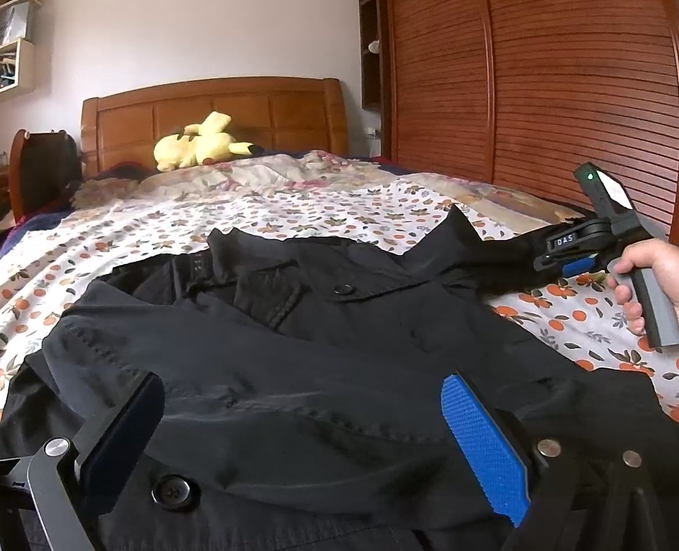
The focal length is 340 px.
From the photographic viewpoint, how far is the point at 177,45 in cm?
144.6

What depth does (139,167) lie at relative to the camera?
1.378 metres

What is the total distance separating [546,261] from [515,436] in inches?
14.92

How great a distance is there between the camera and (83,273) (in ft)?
1.465

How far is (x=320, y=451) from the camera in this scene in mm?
173

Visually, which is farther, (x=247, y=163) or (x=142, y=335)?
(x=247, y=163)

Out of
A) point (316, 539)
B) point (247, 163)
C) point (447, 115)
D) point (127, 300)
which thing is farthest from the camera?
point (247, 163)

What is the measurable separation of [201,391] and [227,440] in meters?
0.073

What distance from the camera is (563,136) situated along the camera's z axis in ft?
2.520

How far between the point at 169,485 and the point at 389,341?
0.219m

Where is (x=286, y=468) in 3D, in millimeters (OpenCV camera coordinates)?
(-26, 103, 161)

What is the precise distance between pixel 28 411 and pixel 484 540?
31.4 centimetres

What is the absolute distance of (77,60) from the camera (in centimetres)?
121.4

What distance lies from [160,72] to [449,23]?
4.931 feet

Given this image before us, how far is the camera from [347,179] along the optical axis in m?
1.297

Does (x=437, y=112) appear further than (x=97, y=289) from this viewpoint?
Yes

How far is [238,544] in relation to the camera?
125 mm

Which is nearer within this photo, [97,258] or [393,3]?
[97,258]

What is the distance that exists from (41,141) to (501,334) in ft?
4.844

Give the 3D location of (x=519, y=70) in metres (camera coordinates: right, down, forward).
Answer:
(0.592, -0.643, 0.836)

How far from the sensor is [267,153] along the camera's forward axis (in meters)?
1.537

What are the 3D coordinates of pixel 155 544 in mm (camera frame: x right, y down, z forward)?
(-89, 138, 114)

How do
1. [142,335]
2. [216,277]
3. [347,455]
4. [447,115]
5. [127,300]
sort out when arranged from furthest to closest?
1. [447,115]
2. [216,277]
3. [127,300]
4. [142,335]
5. [347,455]
